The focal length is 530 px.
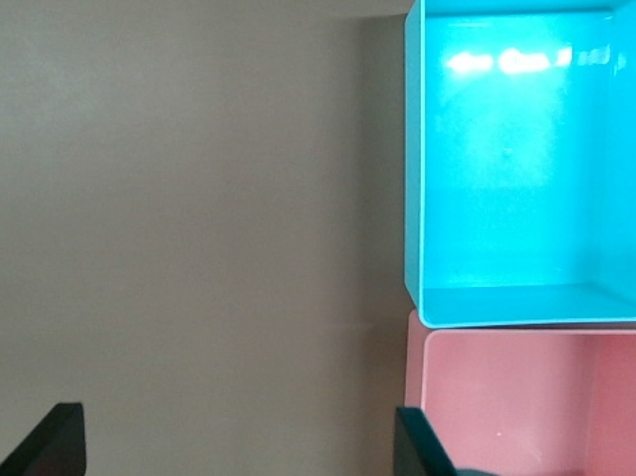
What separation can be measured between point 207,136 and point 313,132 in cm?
11.4

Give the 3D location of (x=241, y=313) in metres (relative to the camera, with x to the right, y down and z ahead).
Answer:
(-0.087, 0.085, 0.594)

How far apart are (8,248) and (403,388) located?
0.477 m

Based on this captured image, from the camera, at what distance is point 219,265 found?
22.96 inches

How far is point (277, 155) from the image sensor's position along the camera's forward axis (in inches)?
22.33

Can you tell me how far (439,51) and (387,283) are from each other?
0.257m

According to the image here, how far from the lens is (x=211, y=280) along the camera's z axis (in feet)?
1.922

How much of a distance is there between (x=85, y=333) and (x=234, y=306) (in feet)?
0.576

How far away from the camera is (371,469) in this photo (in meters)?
0.637

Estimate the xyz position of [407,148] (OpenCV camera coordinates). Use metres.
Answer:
(0.093, -0.094, 0.560)

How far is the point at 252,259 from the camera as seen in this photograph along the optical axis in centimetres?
58.5

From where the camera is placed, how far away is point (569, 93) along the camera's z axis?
577mm

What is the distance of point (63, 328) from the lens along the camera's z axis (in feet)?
1.913

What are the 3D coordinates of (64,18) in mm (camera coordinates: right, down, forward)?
(-266, -231, 527)

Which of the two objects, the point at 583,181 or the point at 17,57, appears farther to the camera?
the point at 583,181

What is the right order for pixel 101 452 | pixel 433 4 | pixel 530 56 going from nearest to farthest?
pixel 433 4 → pixel 530 56 → pixel 101 452

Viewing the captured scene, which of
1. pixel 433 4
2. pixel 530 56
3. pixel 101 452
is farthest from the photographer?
pixel 101 452

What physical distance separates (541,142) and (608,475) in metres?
0.380

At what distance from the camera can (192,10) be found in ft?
1.756

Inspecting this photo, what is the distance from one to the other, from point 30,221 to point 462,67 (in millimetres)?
498

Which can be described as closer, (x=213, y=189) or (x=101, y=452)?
(x=213, y=189)

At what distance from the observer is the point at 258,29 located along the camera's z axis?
54.3cm
